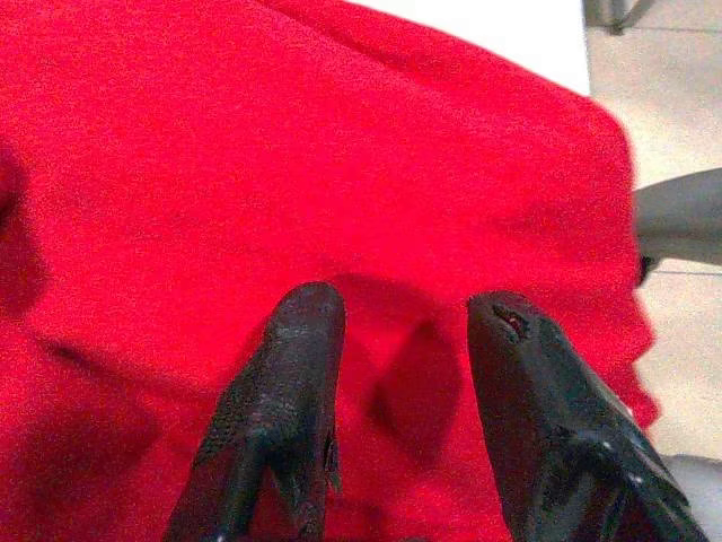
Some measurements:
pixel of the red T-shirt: x=337, y=169
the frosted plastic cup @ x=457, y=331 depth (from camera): Not in this picture
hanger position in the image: No hanger in this image
